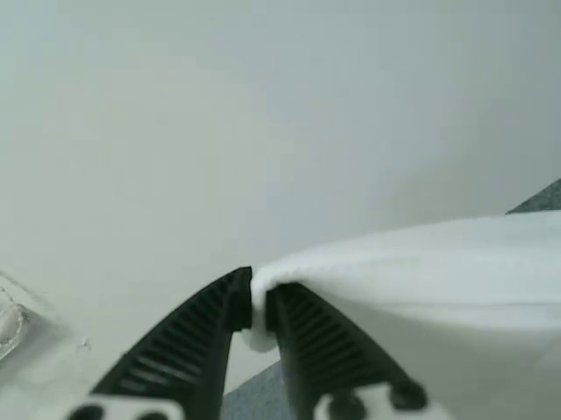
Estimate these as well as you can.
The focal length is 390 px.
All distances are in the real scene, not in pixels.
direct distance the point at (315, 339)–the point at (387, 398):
1.0 in
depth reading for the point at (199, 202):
16.5 in
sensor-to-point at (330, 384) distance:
3.3 in
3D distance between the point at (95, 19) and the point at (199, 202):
7.5 in
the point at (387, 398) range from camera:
3.0 in
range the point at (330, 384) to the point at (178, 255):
15.0 in
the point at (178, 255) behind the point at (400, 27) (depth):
3.3 in
